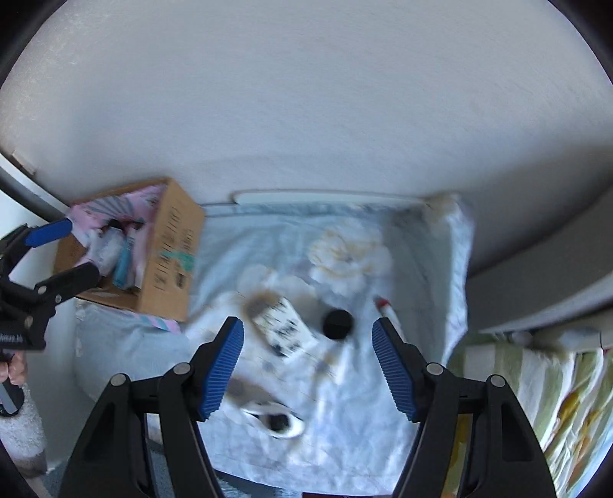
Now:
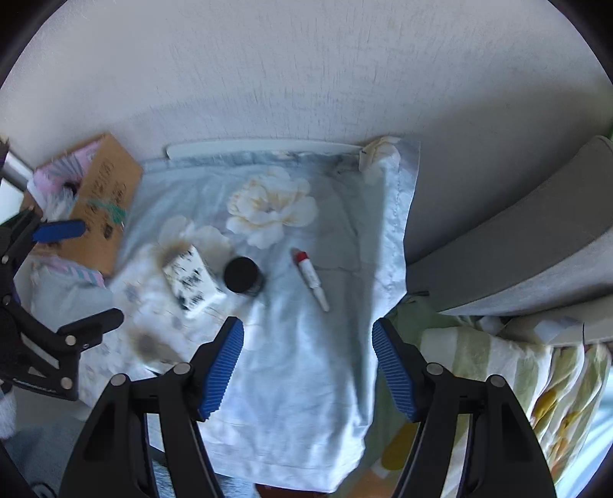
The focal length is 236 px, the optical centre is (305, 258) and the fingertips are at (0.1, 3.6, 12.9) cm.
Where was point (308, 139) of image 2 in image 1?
[382, 194]
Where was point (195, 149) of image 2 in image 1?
[269, 198]
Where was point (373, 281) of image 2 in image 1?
[445, 323]
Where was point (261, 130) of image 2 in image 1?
[338, 184]
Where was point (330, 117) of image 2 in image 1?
[405, 177]
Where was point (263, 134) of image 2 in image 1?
[339, 187]
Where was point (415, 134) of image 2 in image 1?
[474, 191]
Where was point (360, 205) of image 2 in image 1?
[428, 255]
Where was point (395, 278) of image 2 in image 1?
[460, 318]
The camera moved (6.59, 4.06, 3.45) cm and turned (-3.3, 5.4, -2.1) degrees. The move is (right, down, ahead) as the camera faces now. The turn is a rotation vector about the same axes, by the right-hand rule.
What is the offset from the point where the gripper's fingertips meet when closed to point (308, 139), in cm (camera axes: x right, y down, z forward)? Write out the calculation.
Same point in image 1: (382, 194)
Lens distortion: too large to triangulate
Estimated depth ≈ 23.7 cm
Right of the camera ≈ 0.4 cm
Down from the camera ≈ -13.1 cm
Offset = (right, down, depth) - fingertips = (0.4, -13.1, 23.7) - (0.1, 3.6, 12.9) = (0.3, -16.7, 10.8) cm
Between the fingers? no
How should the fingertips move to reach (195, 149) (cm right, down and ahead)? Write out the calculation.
Same point in image 1: (269, 198)
Lens distortion: too large to triangulate
Estimated depth ≈ 25.9 cm
Right of the camera ≈ -14.3 cm
Down from the camera ≈ -14.1 cm
Offset = (right, down, depth) - fingertips = (-14.3, -14.1, 25.9) - (0.1, 3.6, 12.9) = (-14.4, -17.7, 13.0) cm
Between the fingers? no
